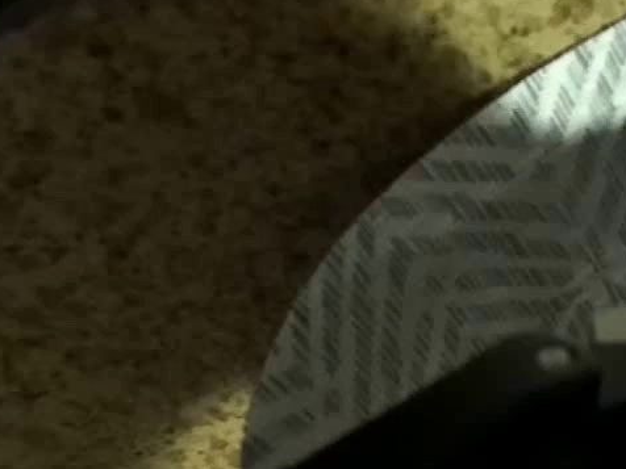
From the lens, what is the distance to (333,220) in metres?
0.22

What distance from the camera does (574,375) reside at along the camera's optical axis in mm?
115

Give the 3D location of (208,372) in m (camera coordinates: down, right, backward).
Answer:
(0.034, -0.024, -0.248)

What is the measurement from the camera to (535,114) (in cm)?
18.5

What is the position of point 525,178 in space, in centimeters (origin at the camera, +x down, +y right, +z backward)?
(-1.1, 4.2, -18.8)

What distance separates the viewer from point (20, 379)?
0.25 metres

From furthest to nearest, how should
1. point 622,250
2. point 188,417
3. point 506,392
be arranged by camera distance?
point 188,417, point 622,250, point 506,392

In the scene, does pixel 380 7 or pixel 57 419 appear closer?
pixel 380 7

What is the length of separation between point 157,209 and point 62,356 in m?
0.05

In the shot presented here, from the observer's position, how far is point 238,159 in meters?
0.21

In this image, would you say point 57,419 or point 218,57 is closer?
point 218,57

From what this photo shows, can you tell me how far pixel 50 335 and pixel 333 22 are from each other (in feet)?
0.34

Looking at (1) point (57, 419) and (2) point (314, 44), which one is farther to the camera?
(1) point (57, 419)

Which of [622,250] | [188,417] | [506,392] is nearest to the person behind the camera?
[506,392]

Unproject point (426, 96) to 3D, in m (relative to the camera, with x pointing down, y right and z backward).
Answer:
(-0.029, 0.024, -0.204)

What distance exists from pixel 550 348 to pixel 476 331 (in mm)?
83

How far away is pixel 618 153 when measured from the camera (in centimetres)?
18.6

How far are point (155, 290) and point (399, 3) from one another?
0.294 ft

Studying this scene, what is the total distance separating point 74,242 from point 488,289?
0.09 metres

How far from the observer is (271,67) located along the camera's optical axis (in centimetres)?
20.3

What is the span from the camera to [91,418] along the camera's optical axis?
0.26m

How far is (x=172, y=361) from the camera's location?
0.808 feet
